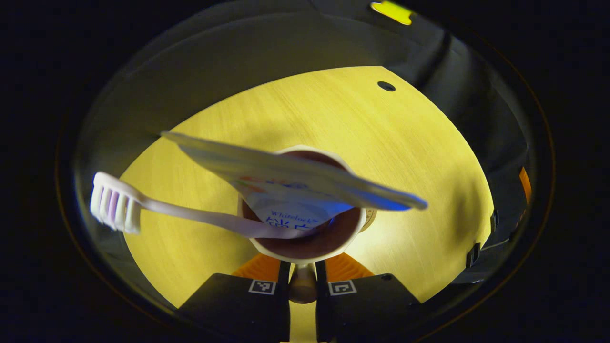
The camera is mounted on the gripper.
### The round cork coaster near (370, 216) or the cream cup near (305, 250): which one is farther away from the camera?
round cork coaster

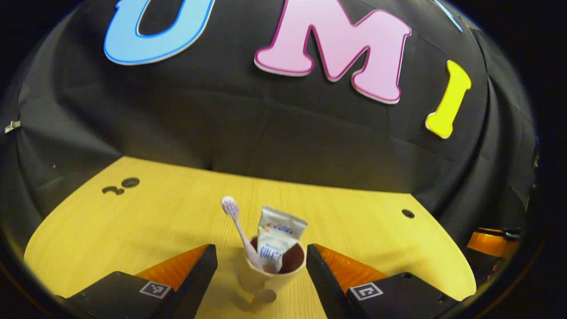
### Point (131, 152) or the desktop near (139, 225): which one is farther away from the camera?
point (131, 152)

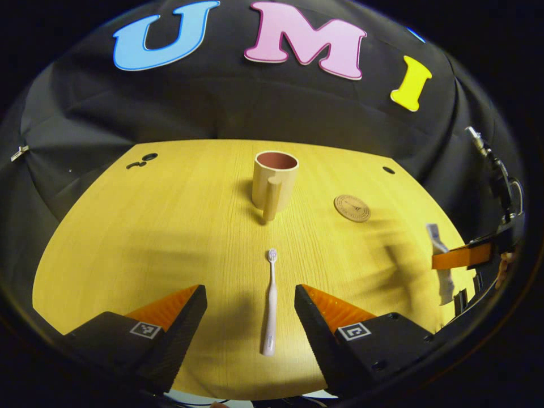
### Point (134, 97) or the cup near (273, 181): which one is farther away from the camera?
point (134, 97)

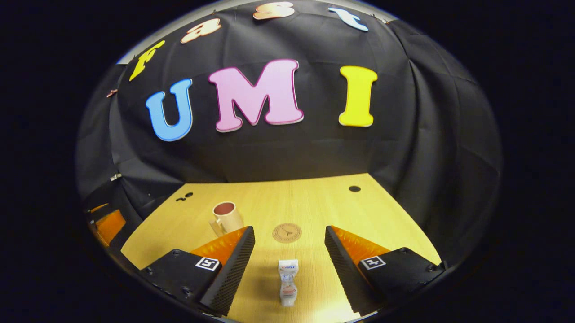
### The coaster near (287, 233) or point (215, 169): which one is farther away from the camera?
point (215, 169)

